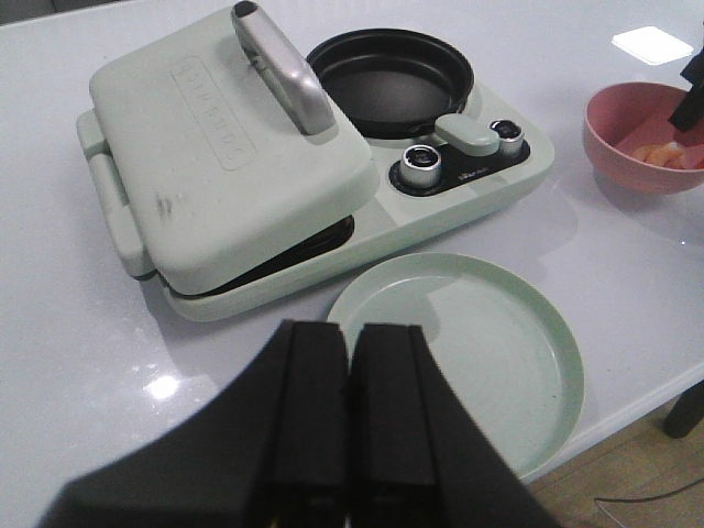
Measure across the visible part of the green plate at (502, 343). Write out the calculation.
Actual size: about 17.8 cm
Edges: (373, 267), (577, 420)
Apparent size = sqrt((577 - 373)^2 + (420 - 267)^2) = 255 px
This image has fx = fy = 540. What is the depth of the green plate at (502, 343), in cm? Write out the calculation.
Depth = focal length * actual size / apparent size = 540 * 17.8 / 255 = 37.7 cm
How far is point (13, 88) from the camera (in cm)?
63.5
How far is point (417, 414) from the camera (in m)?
0.084
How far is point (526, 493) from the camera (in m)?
0.070
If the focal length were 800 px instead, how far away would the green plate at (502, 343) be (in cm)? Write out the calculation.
Depth = focal length * actual size / apparent size = 800 * 17.8 / 255 = 55.8 cm
